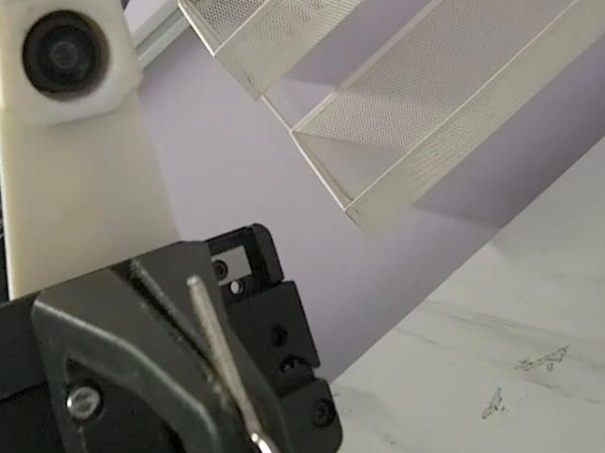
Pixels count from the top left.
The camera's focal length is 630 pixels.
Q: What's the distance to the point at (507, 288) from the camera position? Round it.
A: 25 inches.
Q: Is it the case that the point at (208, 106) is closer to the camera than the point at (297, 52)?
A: No
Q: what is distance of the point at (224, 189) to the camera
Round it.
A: It's roughly 27 inches from the lens.
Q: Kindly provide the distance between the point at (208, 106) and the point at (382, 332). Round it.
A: Best guess: 13 inches.
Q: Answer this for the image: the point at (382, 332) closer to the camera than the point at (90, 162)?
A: No
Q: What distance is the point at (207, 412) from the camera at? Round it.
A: About 4 inches from the camera.
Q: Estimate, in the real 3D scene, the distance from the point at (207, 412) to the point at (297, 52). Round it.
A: 18 inches or so.
